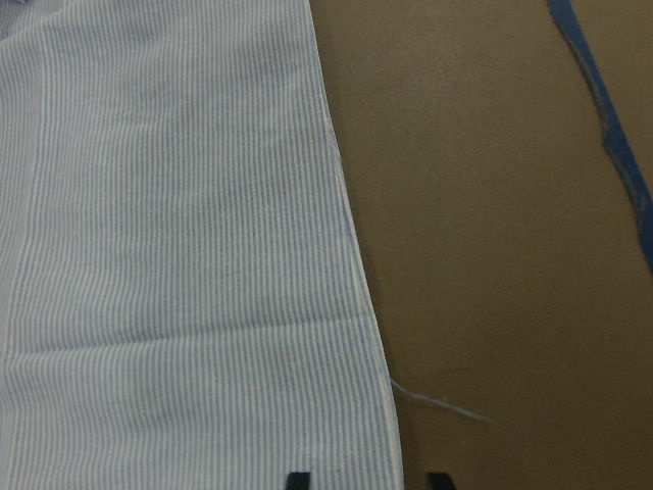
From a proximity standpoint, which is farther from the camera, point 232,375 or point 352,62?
point 352,62

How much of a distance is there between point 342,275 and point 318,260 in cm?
1.2

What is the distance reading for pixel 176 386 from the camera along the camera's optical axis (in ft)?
0.622

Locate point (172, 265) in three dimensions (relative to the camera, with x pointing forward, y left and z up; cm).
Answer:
(20.7, 6.8, -1.0)

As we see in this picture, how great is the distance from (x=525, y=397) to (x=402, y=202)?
0.286 ft

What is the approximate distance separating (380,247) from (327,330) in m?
0.040

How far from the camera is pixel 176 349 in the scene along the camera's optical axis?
0.195 meters

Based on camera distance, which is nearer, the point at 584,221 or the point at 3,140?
the point at 584,221

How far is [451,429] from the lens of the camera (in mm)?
168

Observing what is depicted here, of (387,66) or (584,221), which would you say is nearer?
(584,221)

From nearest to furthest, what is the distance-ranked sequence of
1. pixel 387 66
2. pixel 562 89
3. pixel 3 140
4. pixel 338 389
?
pixel 338 389, pixel 562 89, pixel 387 66, pixel 3 140

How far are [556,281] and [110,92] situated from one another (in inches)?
9.08

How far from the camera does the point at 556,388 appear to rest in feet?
0.544

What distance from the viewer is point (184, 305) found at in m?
0.201

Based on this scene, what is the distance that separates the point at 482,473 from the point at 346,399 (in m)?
0.053

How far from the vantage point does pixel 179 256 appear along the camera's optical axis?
208mm

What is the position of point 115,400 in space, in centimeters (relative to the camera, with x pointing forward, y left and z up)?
(19.2, 8.6, -6.4)

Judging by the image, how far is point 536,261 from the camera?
0.180 m

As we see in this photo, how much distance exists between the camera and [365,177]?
205 millimetres

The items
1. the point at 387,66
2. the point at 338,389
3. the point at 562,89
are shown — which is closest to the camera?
the point at 338,389

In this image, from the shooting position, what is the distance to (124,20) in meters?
0.256

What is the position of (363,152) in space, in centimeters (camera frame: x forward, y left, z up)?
(20.9, -1.6, 4.0)

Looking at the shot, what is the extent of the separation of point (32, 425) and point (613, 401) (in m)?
0.226
